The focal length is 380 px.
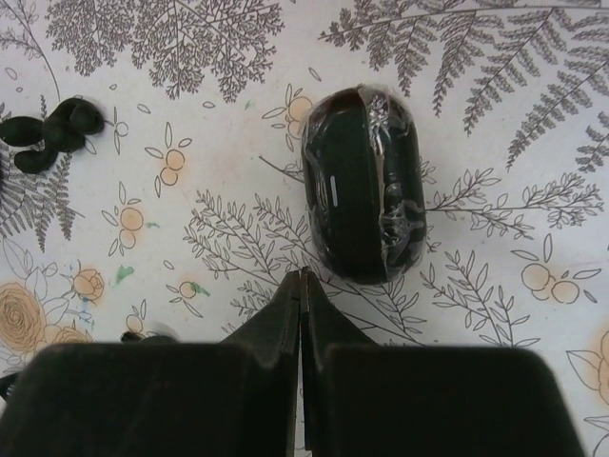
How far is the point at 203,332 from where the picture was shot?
6.71 inches

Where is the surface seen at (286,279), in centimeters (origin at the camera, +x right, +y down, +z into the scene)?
(-0.6, 1.7, 13.4)

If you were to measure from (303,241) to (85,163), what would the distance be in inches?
4.53

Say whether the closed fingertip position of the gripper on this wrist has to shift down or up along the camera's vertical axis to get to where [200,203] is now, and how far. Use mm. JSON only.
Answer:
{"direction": "up", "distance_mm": 32}

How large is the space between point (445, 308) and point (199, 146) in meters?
0.120

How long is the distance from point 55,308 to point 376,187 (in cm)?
18.1

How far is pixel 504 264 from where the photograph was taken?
0.132 meters

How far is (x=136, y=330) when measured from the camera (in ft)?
0.594

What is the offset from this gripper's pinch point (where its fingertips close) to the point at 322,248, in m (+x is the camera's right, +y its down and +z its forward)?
(0.007, -0.014, -0.021)

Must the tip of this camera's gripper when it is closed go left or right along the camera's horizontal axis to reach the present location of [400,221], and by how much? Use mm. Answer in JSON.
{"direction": "right", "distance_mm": 31}

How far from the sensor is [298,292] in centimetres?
11.8

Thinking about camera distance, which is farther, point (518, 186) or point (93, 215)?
point (93, 215)

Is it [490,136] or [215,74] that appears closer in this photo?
[490,136]

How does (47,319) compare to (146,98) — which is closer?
(146,98)

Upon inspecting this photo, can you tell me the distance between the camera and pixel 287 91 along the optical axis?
0.147m

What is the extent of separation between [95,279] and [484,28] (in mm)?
199

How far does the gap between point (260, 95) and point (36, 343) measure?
0.180m

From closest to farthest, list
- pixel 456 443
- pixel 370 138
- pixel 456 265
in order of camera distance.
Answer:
1. pixel 456 443
2. pixel 370 138
3. pixel 456 265

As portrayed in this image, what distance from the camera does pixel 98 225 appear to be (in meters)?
0.181

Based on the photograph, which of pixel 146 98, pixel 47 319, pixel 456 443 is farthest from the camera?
pixel 47 319

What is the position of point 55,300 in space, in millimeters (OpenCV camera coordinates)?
(-131, 36, 194)

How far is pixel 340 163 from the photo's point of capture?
0.393ft

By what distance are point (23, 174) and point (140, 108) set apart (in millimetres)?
80

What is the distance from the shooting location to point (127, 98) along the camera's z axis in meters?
0.169

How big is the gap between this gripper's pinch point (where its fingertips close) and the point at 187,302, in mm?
58

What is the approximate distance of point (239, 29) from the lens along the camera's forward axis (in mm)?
150

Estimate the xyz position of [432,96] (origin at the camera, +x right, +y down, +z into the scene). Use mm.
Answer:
(45, -48, 132)
